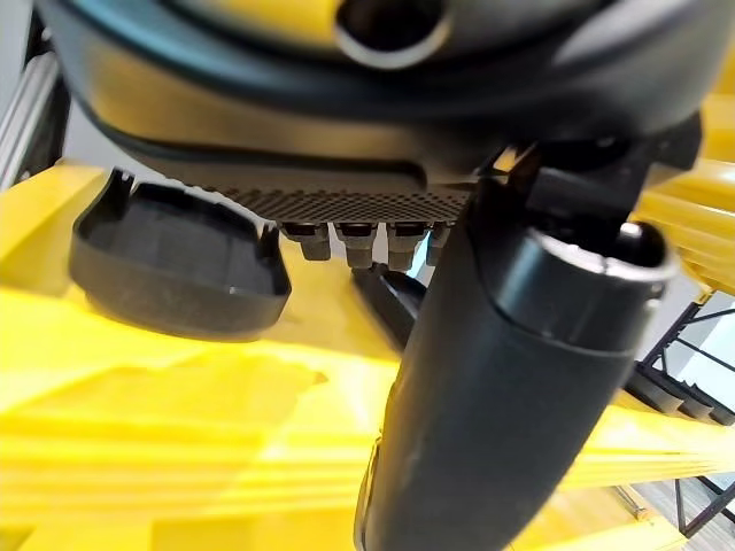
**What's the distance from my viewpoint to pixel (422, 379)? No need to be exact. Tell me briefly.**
It's roughly 3 in from the lens.

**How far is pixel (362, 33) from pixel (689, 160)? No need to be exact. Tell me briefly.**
Roughly 2 in.

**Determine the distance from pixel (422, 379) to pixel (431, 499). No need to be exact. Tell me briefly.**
About 1 in apart.

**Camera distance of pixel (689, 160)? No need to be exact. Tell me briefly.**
Depth: 2 in.

